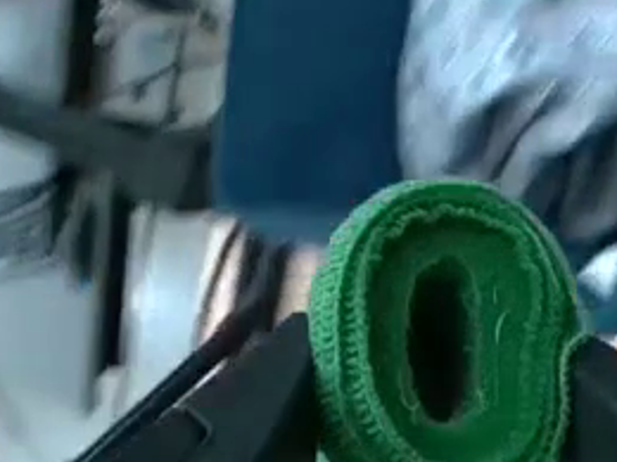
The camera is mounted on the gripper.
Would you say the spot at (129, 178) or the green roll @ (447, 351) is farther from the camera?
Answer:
The spot at (129, 178).
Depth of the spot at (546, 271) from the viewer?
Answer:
0.092 m.
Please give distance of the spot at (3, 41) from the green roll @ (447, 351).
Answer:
1.440 m.
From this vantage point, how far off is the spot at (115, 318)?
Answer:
1.164 m.
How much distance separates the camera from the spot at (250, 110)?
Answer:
0.430 m.
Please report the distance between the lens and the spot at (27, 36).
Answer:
1.244 m.
